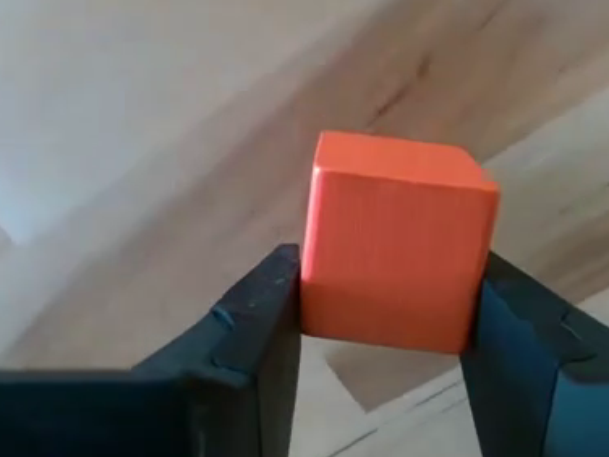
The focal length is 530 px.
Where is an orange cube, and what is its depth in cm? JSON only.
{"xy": [402, 208], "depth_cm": 8.3}
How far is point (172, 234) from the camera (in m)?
0.128
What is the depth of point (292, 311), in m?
0.084
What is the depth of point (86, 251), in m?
0.130
